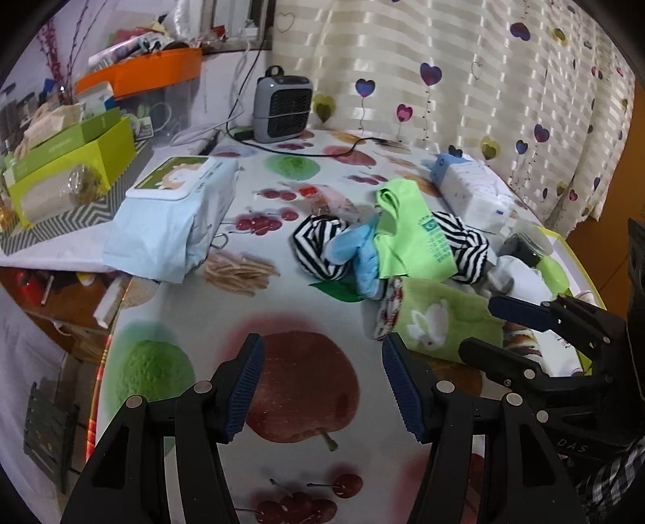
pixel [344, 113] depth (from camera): 49 centimeters
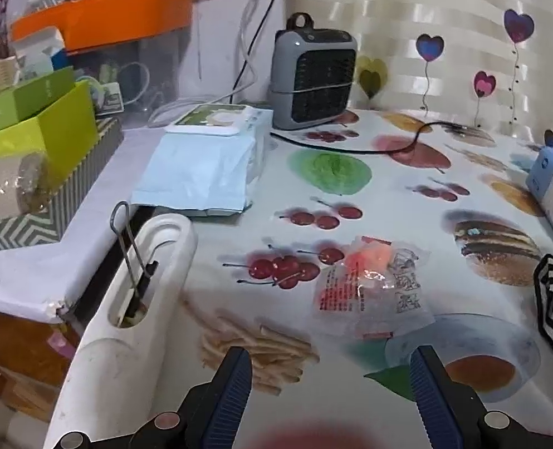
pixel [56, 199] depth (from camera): 27 centimeters
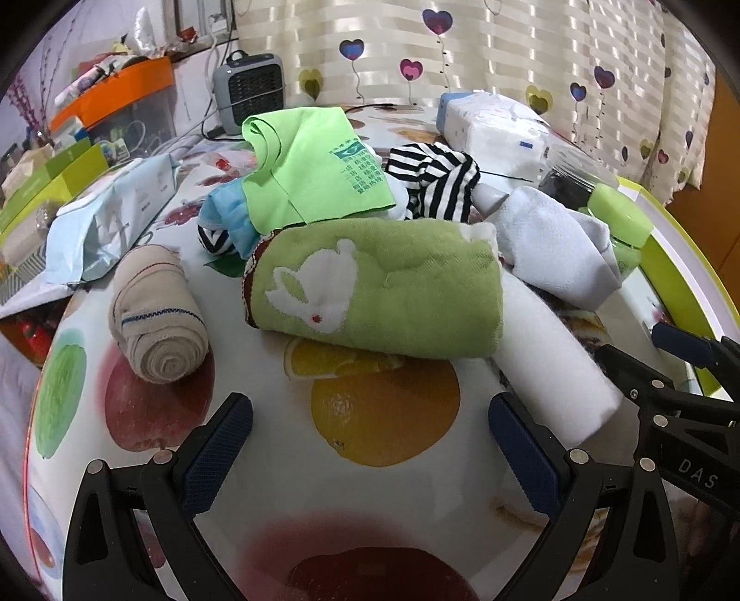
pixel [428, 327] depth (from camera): 11 centimeters
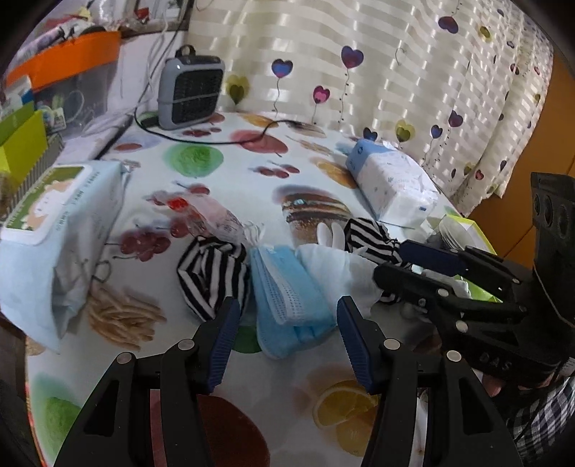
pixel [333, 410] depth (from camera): 12 centimeters
